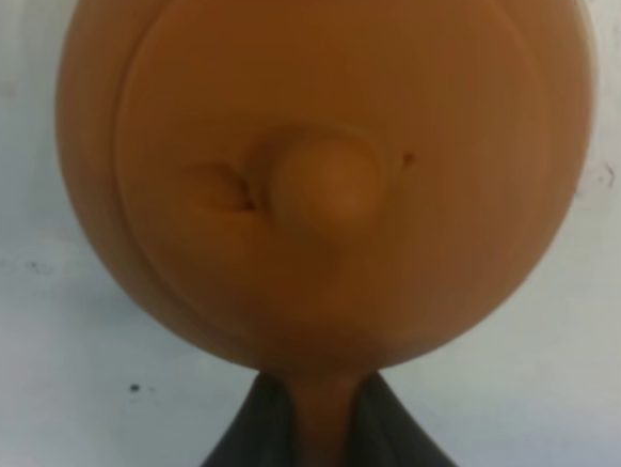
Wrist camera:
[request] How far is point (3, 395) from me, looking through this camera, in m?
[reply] Looks like 0.211 m.
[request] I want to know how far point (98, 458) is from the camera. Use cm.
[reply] Looks like 22.5 cm.
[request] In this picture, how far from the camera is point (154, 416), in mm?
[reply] Close to 217 mm.
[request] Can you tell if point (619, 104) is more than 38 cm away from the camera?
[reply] No.
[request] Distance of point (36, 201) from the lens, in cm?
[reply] Estimated at 18.0 cm.
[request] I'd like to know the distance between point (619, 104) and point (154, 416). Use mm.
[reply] I'd say 170 mm.
